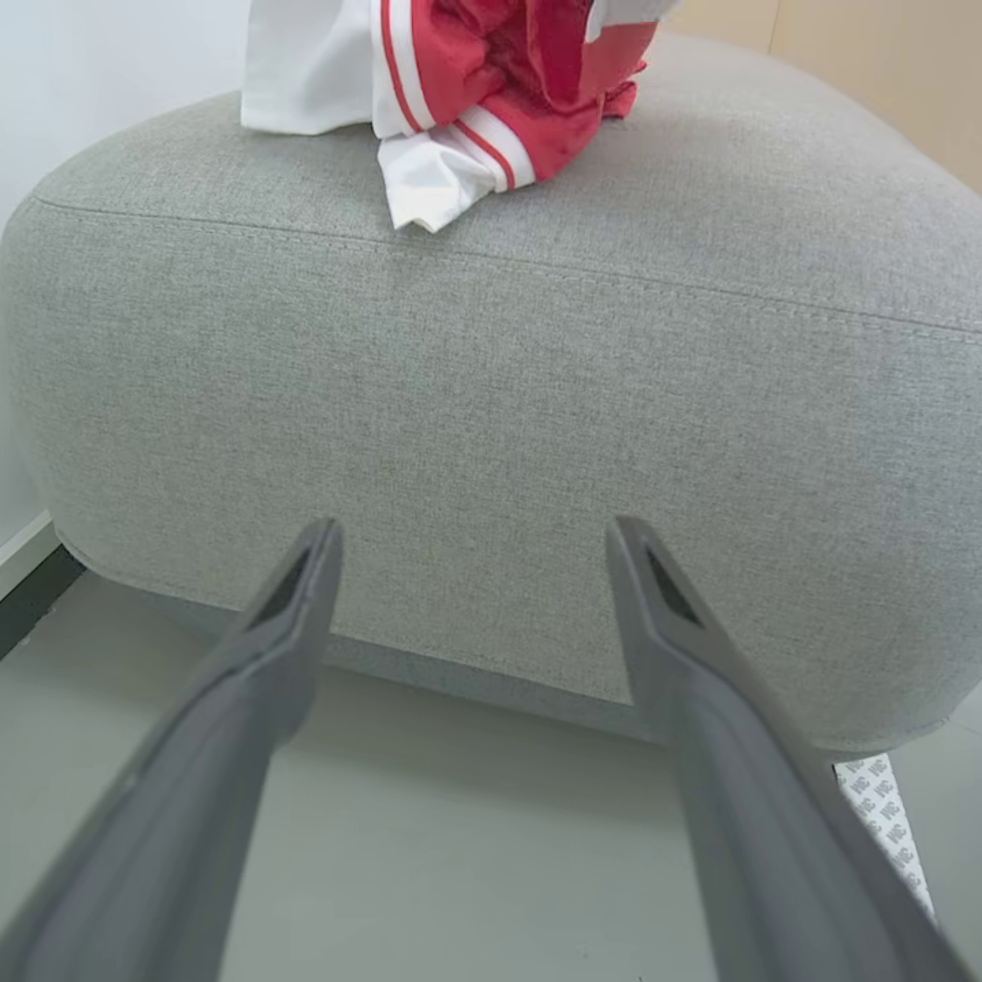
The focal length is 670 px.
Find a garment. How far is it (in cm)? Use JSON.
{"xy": [486, 79], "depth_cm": 28.2}
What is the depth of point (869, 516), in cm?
26.0
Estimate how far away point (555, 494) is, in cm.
28.8
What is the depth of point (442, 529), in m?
0.312
